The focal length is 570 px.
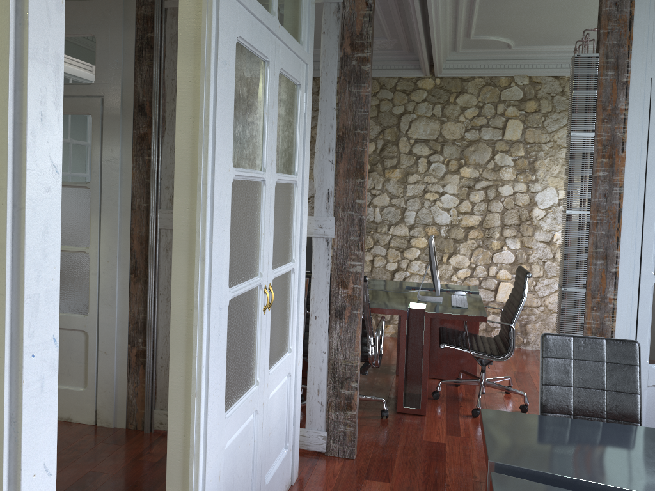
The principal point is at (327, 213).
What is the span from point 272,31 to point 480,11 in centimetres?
273

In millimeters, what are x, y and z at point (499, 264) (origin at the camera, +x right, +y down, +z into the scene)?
(1772, 521, 5844)

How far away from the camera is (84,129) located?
3562mm

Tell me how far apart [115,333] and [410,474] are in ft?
6.43

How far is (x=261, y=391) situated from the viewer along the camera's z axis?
2.39m

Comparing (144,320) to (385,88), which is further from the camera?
(385,88)

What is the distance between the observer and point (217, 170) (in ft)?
5.90

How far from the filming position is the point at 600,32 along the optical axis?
2.84 metres

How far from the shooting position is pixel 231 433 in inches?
81.0

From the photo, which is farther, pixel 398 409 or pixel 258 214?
pixel 398 409

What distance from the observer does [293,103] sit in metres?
2.73

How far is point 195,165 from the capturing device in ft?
5.83

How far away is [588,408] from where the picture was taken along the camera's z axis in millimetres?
2563

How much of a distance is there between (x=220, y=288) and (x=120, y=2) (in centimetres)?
240

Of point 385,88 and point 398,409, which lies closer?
point 398,409

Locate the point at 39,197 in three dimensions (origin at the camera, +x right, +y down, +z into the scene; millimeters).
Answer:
(-519, -30, 1022)

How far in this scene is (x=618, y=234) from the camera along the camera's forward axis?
2857mm

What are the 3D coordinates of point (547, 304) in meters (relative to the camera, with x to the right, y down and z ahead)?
(2.24, 0.92, 5.76)

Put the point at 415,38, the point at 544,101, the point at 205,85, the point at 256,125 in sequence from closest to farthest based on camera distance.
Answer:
the point at 205,85, the point at 256,125, the point at 415,38, the point at 544,101

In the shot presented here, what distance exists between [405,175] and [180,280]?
4.45 meters

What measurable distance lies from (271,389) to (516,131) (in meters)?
4.23

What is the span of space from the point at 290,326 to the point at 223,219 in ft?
3.70

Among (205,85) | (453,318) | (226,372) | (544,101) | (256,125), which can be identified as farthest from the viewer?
(544,101)
